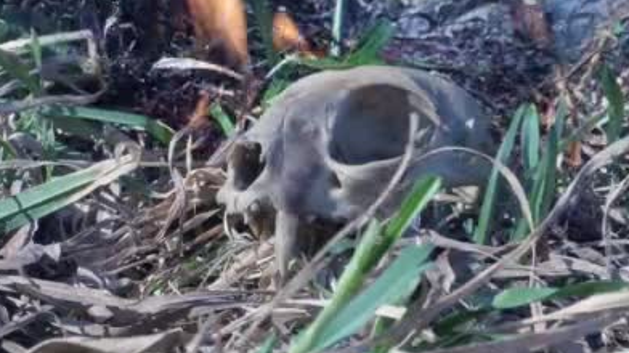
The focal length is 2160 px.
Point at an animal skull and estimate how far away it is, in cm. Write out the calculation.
Location: (348, 150)
Edges: (217, 198), (477, 105)
Size in pixels = √((477 - 217)² + (198 - 105)²) = 276 px
Actual size ≈ 8.4 cm
Depth = focal length · actual size / size in pixels = 2160 · 8.4 / 276 = 65.7 cm
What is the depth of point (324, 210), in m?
0.634
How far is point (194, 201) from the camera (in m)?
0.690
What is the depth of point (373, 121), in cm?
66.3
